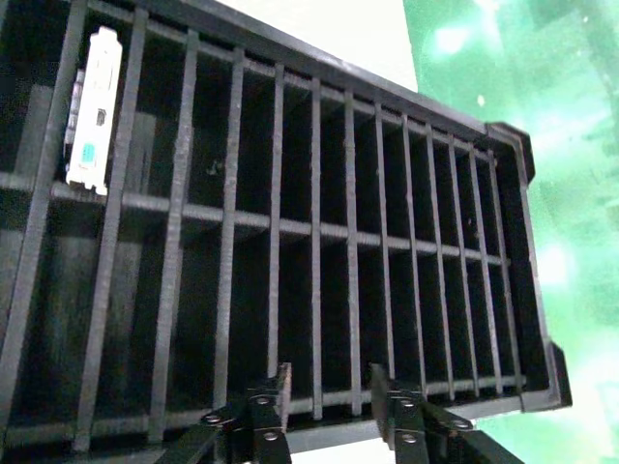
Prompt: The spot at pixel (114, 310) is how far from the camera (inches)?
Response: 12.9 in

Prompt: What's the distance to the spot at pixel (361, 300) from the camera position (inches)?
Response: 14.6 in

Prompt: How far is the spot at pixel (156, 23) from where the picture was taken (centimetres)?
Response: 28.8 cm

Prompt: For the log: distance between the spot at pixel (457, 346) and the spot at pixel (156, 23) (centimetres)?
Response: 40.6 cm

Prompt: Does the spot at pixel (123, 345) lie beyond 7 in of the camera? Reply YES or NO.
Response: YES

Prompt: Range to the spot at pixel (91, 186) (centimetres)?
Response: 23.1 cm

